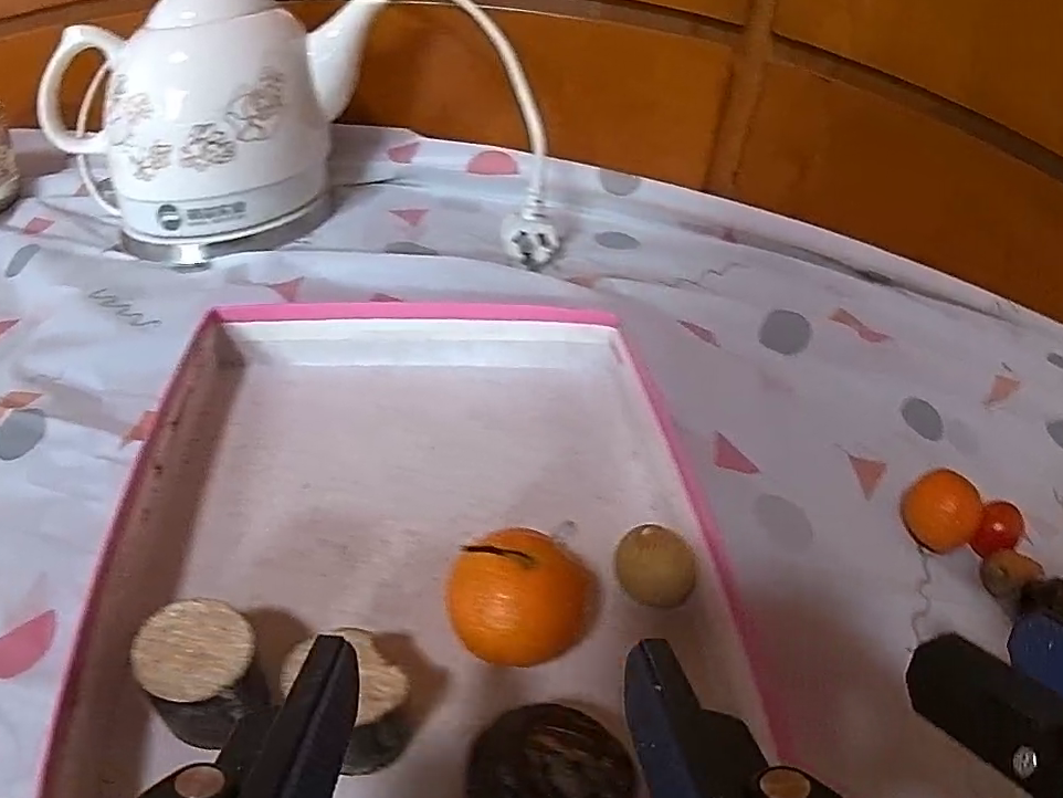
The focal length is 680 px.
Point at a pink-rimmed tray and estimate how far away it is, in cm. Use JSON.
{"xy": [568, 448], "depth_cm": 26.9}
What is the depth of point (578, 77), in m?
0.42
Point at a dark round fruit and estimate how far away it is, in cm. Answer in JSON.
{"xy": [550, 780], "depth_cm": 14.8}
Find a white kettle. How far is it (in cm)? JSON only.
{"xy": [212, 143], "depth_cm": 32.4}
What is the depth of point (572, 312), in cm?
29.8
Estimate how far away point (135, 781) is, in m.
0.15
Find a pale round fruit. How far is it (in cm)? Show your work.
Position in the image: (655, 565)
Endpoints: (656, 524), (656, 608)
Size in the image = 608 − 524 = 84 px
Physical size ≈ 2.6 cm
Distance = focal length × physical size / size in the image = 680 × 2.6 / 84 = 21.0 cm
